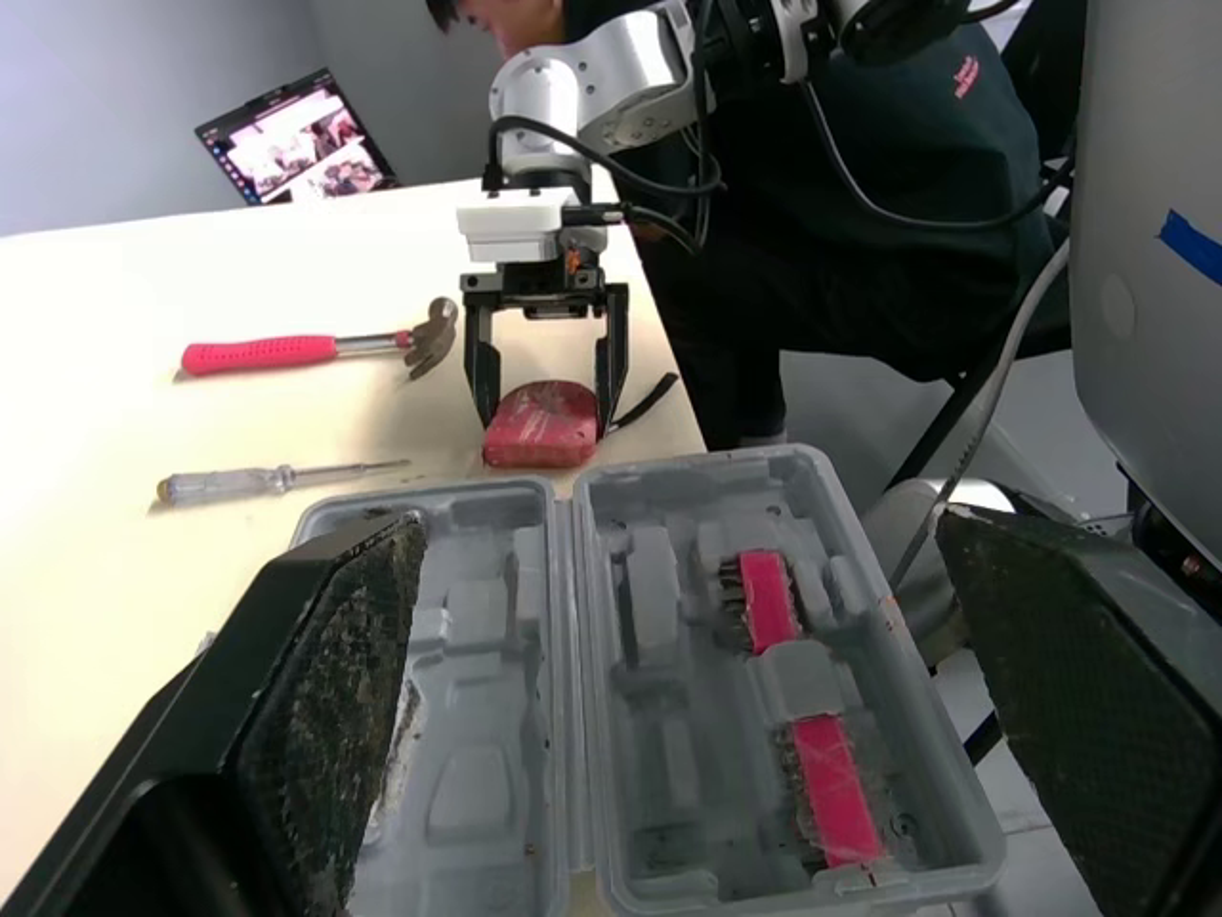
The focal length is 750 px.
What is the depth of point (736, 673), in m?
0.28
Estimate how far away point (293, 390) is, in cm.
45.3
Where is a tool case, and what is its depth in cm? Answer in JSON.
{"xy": [583, 725], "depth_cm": 26.2}
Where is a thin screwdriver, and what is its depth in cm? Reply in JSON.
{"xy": [243, 482], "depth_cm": 38.5}
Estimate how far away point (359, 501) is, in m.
0.35
